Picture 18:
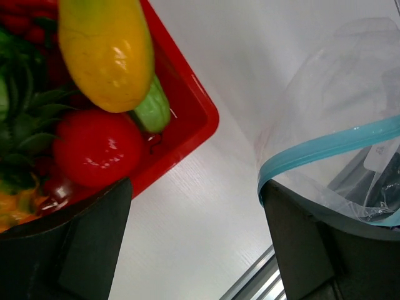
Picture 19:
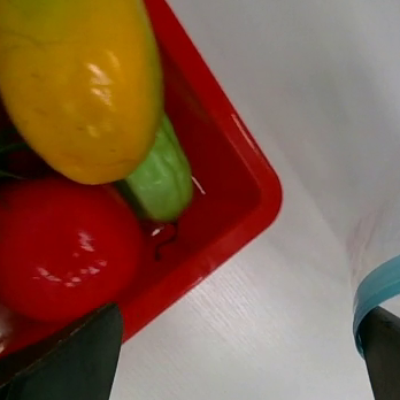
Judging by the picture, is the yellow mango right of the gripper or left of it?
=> Left.
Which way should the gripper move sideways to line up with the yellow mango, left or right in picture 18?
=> Left.
